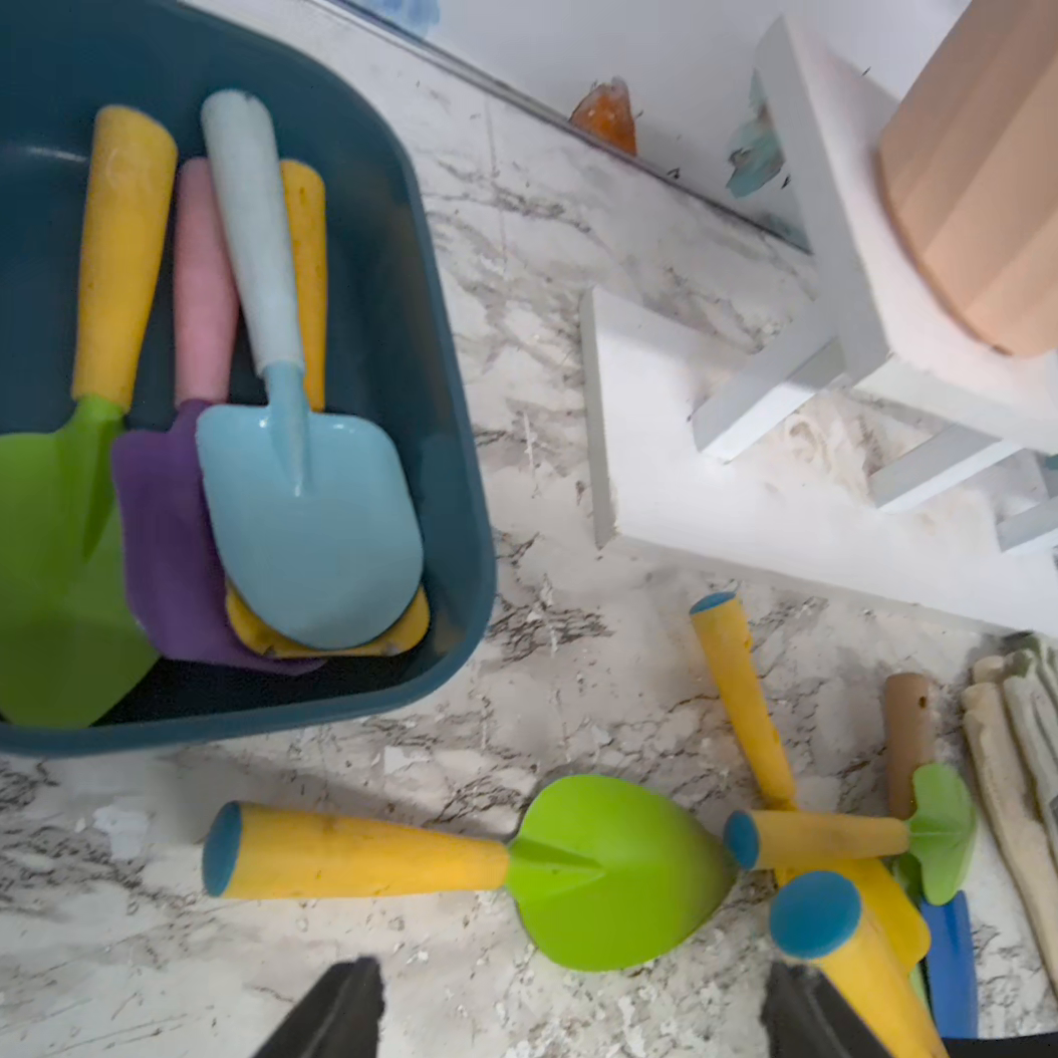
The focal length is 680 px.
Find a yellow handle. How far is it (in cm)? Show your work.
Location: (130, 173)
Edge pixels: (104, 398), (139, 112)
Size in pixels = √((139 - 104)² + (398 - 112)²) = 288 px
Physical size ≈ 9.8 cm
Distance = focal length × physical size / size in pixels = 680 × 9.8 / 288 = 23.1 cm
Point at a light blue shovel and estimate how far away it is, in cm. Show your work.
Location: (317, 533)
Edge pixels: (217, 199), (351, 647)
Size in pixels = √((351 - 217)² + (647 - 199)²) = 468 px
Physical size ≈ 17.4 cm
Distance = focal length × physical size / size in pixels = 680 × 17.4 / 468 = 25.3 cm
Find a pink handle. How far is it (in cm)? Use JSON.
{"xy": [204, 278], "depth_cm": 25.4}
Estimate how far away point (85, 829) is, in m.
0.20
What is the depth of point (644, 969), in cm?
28.4
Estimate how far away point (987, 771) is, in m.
0.44
